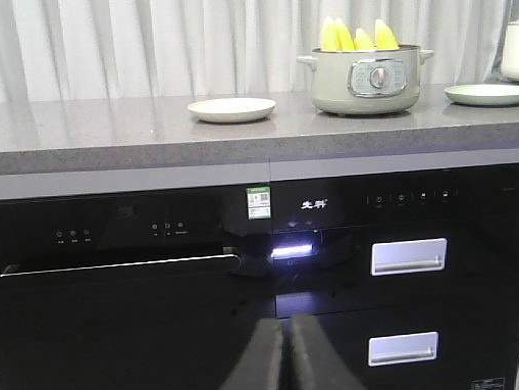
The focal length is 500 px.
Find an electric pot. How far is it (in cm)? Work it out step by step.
Location: (375, 81)
Edge pixels: (364, 50), (367, 113)
Size in the image = √((367 − 364)² + (113 − 50)²) = 63 px
Physical size ≈ 12.6 cm
Depth = focal length × physical size ÷ size in the image = 500 × 12.6 ÷ 63 = 100.0 cm
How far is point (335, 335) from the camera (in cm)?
115.1
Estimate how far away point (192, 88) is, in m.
1.52
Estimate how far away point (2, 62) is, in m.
1.44
